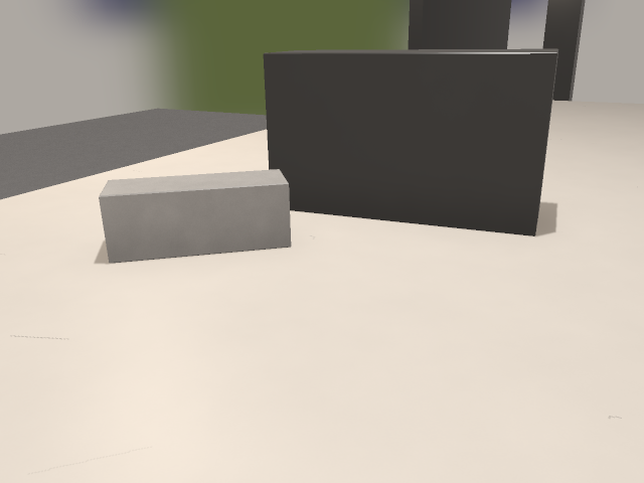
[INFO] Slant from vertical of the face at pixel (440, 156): 0 deg
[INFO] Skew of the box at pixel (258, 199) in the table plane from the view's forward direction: 78 deg
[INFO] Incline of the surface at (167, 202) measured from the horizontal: 90 deg
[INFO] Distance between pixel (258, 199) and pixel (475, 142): 17 cm
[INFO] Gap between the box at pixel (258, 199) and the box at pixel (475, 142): 4 cm
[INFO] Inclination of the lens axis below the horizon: 20 deg
